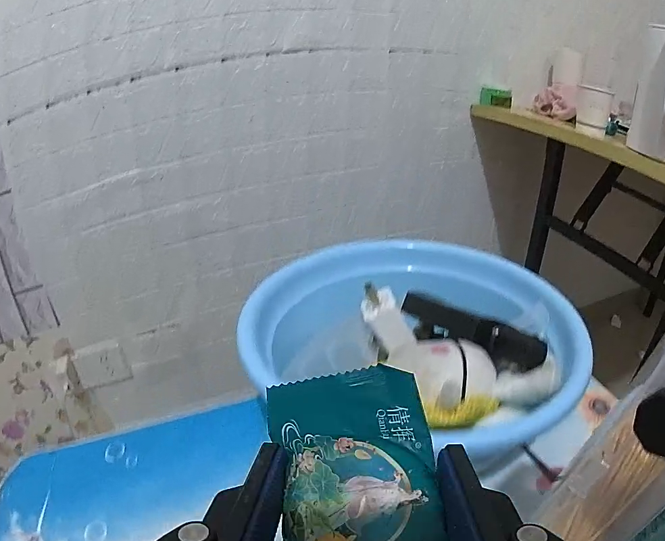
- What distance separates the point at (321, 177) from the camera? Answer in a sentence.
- The distance between the lens and the point at (321, 177) is 76.6 cm.
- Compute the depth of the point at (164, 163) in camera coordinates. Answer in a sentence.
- The camera is separated from the point at (164, 163) by 64.8 cm.
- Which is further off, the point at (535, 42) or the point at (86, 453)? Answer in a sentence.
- Between the point at (535, 42) and the point at (86, 453), the greater distance from the camera belongs to the point at (535, 42).
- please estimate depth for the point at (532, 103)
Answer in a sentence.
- The point at (532, 103) appears at a camera distance of 82.4 cm.
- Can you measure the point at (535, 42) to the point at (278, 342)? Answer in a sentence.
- The point at (535, 42) and the point at (278, 342) sit about 89.8 cm from each other.
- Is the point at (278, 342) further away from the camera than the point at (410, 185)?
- Nope
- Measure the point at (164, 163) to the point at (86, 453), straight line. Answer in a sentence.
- The real-world distance between the point at (164, 163) and the point at (86, 453) is approximately 49.3 cm.
